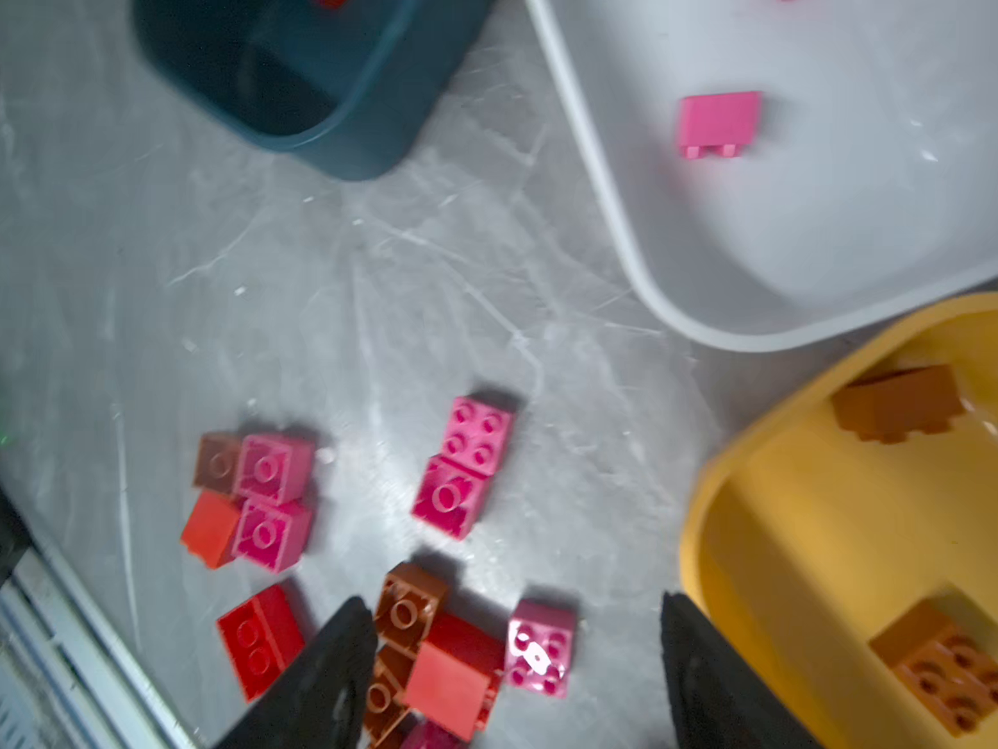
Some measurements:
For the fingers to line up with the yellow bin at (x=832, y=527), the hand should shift 151 mm to the right.
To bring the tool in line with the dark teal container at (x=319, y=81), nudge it left.
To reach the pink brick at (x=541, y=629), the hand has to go right.
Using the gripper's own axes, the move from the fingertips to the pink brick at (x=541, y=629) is 16 mm to the right, 115 mm down and 79 mm forward.
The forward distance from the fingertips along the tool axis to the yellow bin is 92 mm.
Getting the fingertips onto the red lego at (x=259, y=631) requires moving 145 mm to the left, 149 mm down and 100 mm forward.
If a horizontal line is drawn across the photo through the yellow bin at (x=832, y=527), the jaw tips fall below it.
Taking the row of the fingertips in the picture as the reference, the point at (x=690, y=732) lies below it.
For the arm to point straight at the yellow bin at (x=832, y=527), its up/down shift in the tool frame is 63 mm down.
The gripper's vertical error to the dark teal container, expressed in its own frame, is 122 mm up.
